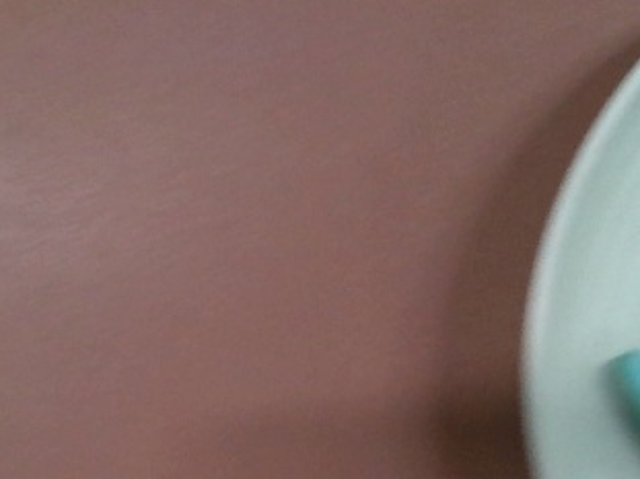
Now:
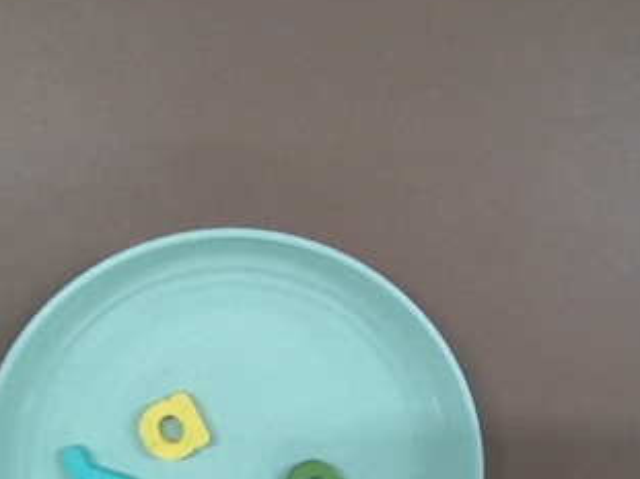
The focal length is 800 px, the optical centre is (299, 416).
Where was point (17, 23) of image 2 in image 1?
out of view
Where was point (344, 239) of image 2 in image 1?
out of view
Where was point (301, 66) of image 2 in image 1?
out of view
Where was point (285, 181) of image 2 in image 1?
out of view
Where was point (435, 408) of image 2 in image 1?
out of view
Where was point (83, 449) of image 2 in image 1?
out of view
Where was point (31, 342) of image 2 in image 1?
[609, 161]
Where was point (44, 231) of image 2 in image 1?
[547, 4]
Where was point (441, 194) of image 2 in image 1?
out of view
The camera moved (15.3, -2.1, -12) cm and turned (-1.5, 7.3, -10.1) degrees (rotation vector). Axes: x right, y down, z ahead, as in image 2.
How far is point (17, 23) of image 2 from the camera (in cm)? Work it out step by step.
In image 1: out of view, so can't triangulate
Depth by eye ≈ 30.2 cm
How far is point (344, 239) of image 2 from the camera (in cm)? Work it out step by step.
In image 1: out of view, so can't triangulate
Depth by eye ≈ 32.5 cm
